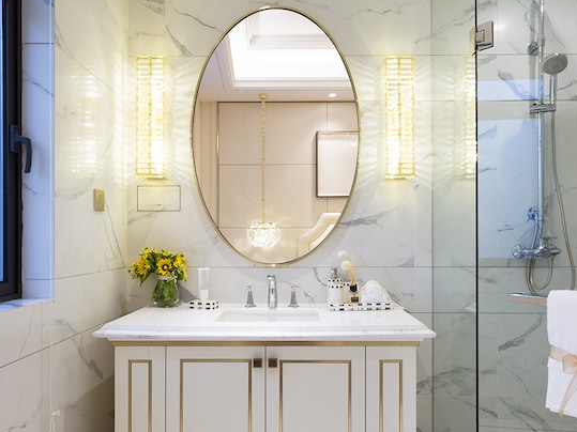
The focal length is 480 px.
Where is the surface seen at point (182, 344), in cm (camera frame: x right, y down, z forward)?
(-40, 48, 180)

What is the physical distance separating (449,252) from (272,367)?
3.10 feet

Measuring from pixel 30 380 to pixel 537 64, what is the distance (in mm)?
1886

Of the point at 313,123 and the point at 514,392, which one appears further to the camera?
the point at 313,123

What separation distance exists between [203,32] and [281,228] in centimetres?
104

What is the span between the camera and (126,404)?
5.86ft

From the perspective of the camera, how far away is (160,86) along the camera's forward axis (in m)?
2.38

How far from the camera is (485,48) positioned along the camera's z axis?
173 centimetres

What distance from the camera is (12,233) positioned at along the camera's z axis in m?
1.64

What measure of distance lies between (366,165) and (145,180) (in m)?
1.10

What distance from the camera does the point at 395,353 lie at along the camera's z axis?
1802mm

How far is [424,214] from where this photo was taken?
2.37 metres

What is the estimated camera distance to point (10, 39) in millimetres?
1667

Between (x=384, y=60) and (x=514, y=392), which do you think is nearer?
(x=514, y=392)

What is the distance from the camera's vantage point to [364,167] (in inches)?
93.9

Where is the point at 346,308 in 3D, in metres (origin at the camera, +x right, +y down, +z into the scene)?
(0.26, 0.42, 2.18)

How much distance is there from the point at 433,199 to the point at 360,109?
0.57 m

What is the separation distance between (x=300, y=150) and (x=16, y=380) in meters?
1.50

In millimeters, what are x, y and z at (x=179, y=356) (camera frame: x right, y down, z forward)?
(-408, 528, 1795)

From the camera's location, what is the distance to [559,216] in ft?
4.88

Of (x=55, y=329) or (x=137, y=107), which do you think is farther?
(x=137, y=107)
